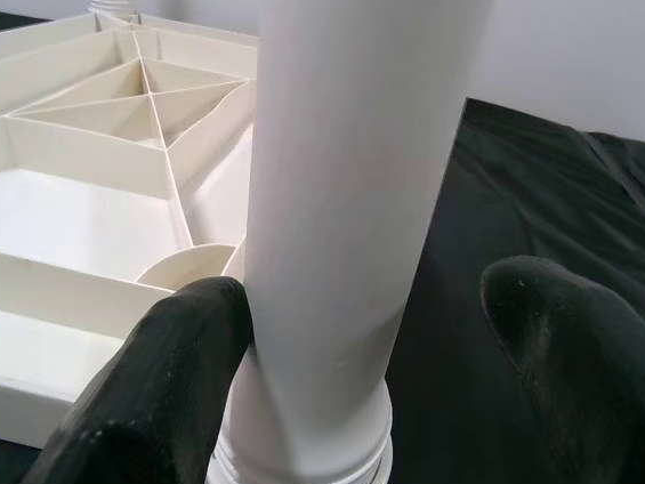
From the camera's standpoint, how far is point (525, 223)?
0.337 m

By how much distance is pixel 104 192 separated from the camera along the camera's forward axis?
0.836 ft

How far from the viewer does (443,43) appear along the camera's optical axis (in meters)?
0.063

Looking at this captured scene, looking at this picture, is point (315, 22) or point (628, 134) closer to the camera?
point (315, 22)

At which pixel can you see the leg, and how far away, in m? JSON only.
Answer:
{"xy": [353, 201], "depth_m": 0.072}

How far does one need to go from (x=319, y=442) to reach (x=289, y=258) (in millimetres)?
43

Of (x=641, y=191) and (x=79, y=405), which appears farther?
(x=641, y=191)

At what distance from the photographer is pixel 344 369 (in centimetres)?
9.0

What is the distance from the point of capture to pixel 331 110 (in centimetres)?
6.5

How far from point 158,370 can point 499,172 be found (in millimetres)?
395

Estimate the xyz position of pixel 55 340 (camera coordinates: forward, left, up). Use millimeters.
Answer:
(150, 86, -32)

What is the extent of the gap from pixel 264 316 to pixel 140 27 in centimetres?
42.3

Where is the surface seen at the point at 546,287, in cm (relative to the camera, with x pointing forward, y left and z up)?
(8.0, -3.9, -0.8)

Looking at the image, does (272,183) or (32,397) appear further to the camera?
(32,397)

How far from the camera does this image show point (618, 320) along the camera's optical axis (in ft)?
0.218

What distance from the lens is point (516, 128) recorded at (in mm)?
518

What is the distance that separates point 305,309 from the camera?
8.2 cm

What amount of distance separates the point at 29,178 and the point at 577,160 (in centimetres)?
47.2
